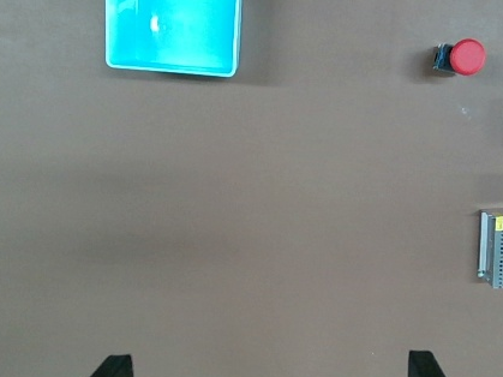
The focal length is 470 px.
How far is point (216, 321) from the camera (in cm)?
65.3
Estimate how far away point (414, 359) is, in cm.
13.9
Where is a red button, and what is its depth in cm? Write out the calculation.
Position in the image: (468, 53)
Edges: (449, 57), (485, 57)
Apparent span = 485 - 449 = 36 px
Real span ~ 4.0 cm
Depth = focal length * real span / apparent span = 470 * 4.0 / 36 = 52.2 cm
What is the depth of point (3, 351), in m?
0.661
